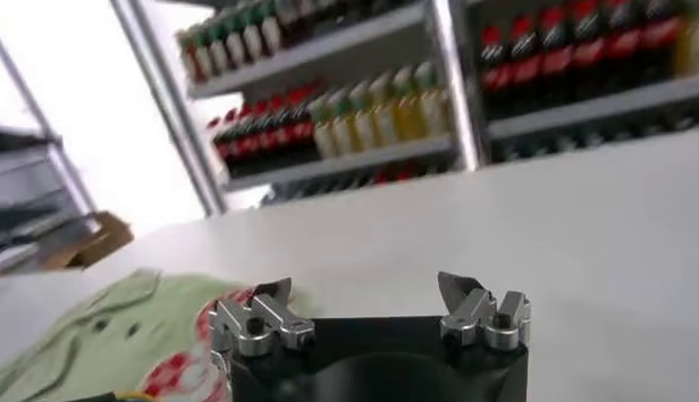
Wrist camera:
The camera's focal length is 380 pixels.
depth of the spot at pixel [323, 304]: 37.7 cm
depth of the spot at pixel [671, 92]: 85.4 cm
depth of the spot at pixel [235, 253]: 57.2 cm
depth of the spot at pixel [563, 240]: 34.7 cm
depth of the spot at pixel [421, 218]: 48.1 cm
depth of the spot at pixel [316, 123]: 123.8 cm
